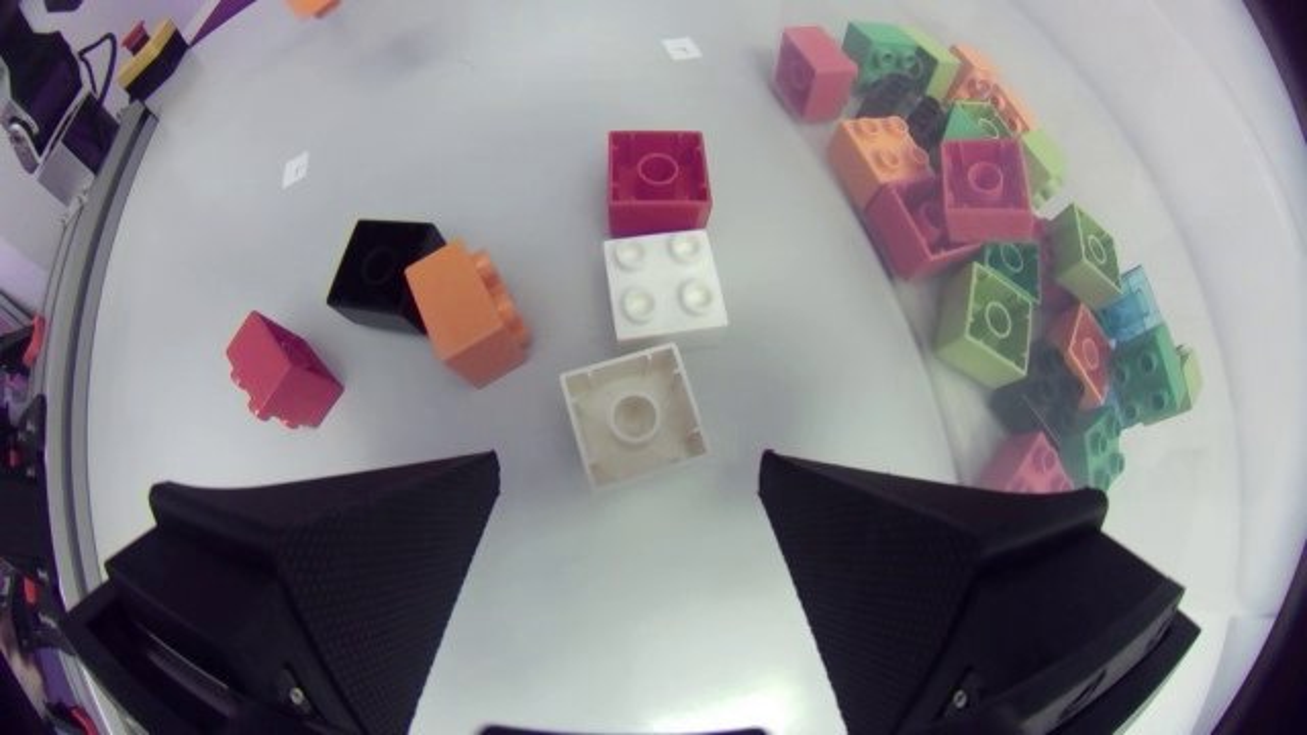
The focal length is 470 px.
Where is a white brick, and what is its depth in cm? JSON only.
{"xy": [664, 282], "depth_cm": 13.1}
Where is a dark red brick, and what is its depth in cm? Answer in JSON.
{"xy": [658, 180], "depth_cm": 15.0}
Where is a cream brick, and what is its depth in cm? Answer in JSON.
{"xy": [638, 415], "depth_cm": 11.9}
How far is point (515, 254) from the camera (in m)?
0.15
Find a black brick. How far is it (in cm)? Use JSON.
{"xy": [382, 270], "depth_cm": 13.2}
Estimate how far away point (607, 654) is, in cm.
11.5
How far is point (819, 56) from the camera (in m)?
0.14
